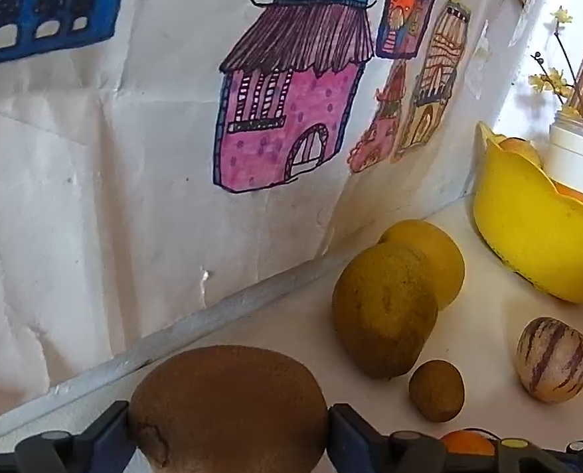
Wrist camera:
[request] Could you tell me how far apart the spot at pixel (548, 348) and the spot at pixel (232, 38) really are? No need to be exact. Reply in plain English.
[reply] Straight-line distance, the spot at pixel (548, 348) to the spot at pixel (232, 38): 9 in.
[request] Given the large brown kiwi at (230, 426) and the spot at pixel (548, 348), return the one farther from the camera. Reply in plain English.
[reply] In this photo, of the large brown kiwi at (230, 426) and the spot at pixel (548, 348), the more distant one is the spot at pixel (548, 348).
[request] Quick check: how far is the spot at pixel (471, 41) from the large brown kiwi at (230, 426)? No need to be exact. Reply in plain English.
[reply] Taking depth into account, the spot at pixel (471, 41) and the large brown kiwi at (230, 426) are 12 in apart.
[request] Is the spot at pixel (471, 41) set back farther from the camera than the spot at pixel (188, 97)? (yes/no)
[reply] Yes
